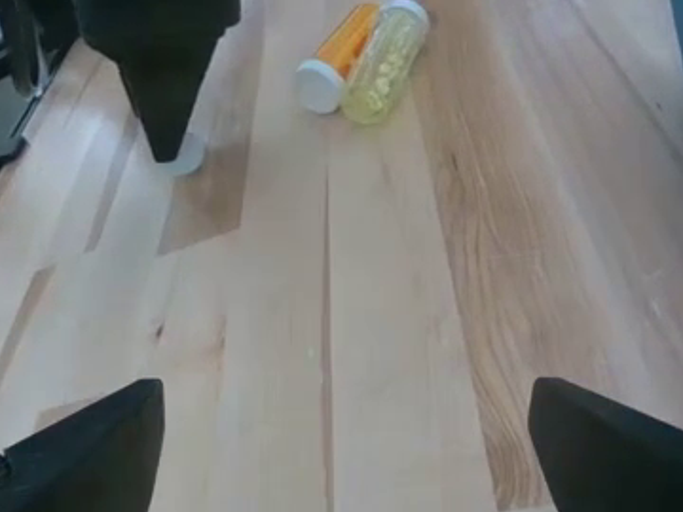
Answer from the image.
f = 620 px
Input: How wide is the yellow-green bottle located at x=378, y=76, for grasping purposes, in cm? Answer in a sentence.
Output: The breadth of the yellow-green bottle located at x=378, y=76 is about 2.4 cm.
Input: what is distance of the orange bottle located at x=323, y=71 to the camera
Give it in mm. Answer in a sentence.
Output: From the viewpoint of this photo, the orange bottle located at x=323, y=71 is 291 mm away.
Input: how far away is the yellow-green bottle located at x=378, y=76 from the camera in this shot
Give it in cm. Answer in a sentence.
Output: Along the camera's viewing axis, the yellow-green bottle located at x=378, y=76 is 28.7 cm out.
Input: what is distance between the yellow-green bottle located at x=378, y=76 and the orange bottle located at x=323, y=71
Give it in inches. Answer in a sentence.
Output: The yellow-green bottle located at x=378, y=76 and the orange bottle located at x=323, y=71 are 1.0 in apart.
